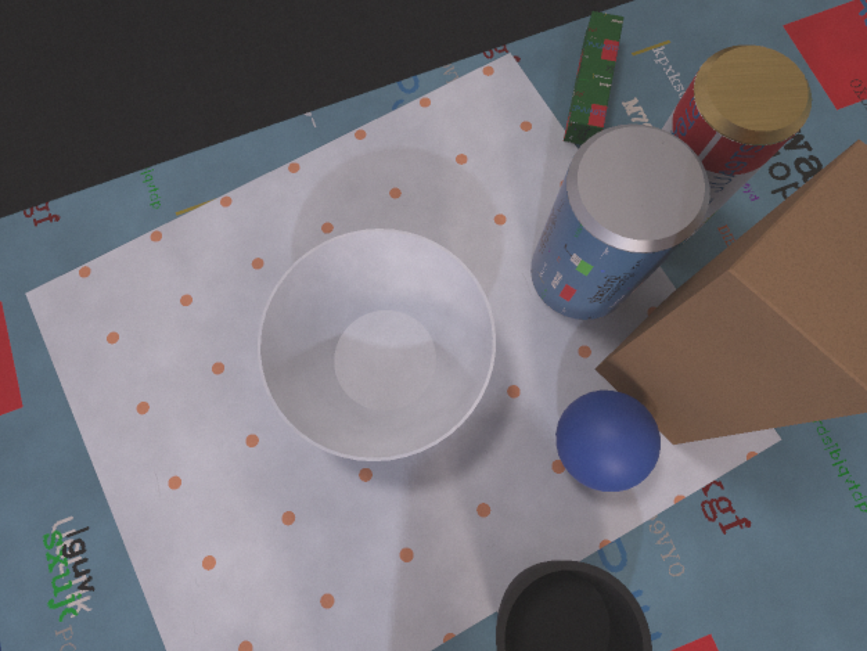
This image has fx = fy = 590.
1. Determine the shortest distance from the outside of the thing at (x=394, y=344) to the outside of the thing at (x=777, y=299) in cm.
6.7
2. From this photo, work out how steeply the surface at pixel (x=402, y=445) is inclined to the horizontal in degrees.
63
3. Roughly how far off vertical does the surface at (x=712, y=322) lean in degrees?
0
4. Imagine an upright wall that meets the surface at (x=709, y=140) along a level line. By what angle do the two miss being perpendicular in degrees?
90
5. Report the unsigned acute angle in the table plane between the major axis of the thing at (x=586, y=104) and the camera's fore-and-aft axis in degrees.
16
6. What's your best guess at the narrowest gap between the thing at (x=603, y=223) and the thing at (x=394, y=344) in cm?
4.2
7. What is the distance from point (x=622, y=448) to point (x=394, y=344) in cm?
15.1
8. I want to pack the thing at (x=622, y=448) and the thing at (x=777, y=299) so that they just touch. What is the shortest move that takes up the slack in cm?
0.6
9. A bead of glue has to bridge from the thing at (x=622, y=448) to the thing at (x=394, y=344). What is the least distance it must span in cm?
5.1
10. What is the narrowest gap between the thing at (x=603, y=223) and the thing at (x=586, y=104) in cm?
6.1
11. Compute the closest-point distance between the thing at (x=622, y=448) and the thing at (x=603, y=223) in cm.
4.9
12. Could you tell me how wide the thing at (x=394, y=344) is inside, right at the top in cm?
12.8
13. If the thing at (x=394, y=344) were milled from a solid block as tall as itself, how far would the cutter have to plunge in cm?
5.4
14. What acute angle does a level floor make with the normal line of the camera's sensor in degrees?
75
